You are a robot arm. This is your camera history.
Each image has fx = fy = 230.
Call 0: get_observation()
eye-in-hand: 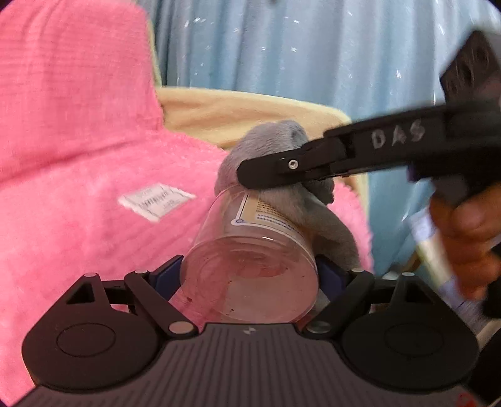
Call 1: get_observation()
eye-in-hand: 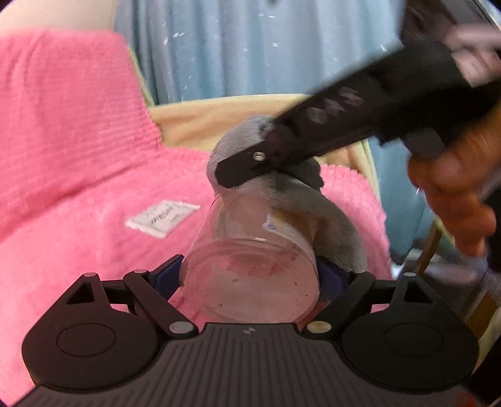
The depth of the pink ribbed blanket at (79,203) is 33.4 cm.
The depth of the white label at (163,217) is 28.5 cm.
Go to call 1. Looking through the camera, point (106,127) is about 45.4 cm away.
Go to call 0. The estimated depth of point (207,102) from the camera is 54.6 cm.
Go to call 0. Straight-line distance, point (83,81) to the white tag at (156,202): 34.3 cm.
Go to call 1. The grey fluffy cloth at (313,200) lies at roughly 12.8 cm from the camera.
